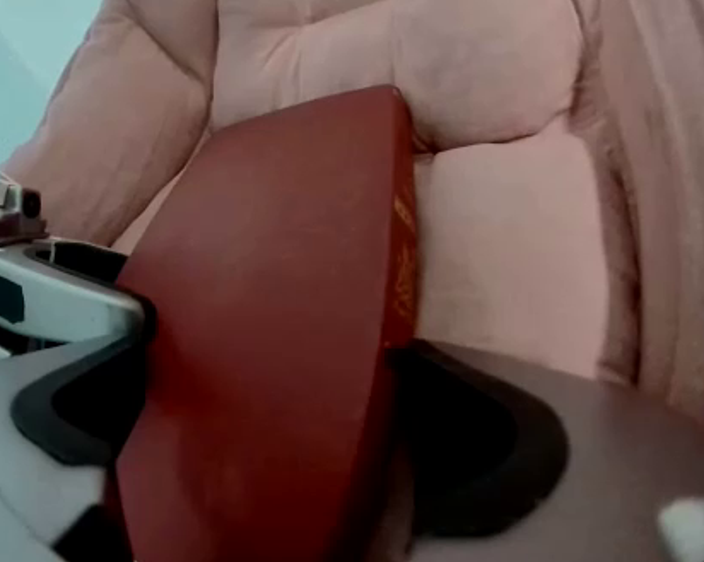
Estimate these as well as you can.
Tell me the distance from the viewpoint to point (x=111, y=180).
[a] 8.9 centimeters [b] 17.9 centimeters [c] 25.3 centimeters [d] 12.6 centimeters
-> b
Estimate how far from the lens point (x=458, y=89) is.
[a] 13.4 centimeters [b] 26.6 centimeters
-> a
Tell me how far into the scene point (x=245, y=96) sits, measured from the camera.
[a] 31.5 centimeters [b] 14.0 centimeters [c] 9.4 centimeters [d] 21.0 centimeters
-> d
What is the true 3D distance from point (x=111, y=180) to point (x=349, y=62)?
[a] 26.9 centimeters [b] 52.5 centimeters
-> a
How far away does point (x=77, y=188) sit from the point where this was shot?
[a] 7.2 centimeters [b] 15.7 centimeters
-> b
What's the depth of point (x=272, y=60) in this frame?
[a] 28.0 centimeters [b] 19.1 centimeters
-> b
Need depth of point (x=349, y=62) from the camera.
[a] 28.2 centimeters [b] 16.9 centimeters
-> b
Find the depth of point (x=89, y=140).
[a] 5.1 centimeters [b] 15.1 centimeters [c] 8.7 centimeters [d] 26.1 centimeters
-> b
